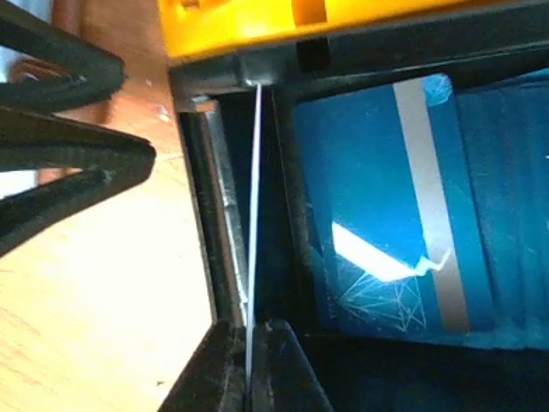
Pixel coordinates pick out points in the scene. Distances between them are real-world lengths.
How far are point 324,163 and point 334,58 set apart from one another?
0.079 m

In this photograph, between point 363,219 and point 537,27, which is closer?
point 537,27

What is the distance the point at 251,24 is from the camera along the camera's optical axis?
11.2 centimetres

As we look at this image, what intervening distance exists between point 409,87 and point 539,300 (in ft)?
0.253

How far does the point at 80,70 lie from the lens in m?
0.181

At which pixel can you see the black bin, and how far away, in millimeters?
(471, 31), 100 millimeters

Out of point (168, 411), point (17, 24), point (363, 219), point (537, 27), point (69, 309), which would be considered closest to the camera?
point (168, 411)

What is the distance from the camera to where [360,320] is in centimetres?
19.5

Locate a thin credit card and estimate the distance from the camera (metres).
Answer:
[251, 215], 0.163 metres

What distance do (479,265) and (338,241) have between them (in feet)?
0.147

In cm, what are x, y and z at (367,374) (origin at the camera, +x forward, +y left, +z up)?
(18.1, -2.9, -5.3)

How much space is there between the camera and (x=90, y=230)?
229 mm

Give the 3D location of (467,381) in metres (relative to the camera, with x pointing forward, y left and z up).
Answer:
(0.172, -0.057, -0.052)

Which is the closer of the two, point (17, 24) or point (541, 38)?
point (541, 38)

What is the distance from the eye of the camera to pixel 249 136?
16.4cm

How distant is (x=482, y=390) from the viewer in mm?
167

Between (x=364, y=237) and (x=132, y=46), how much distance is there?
0.111 m

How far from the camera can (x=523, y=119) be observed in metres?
0.162

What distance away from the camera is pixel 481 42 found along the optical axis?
0.331 ft
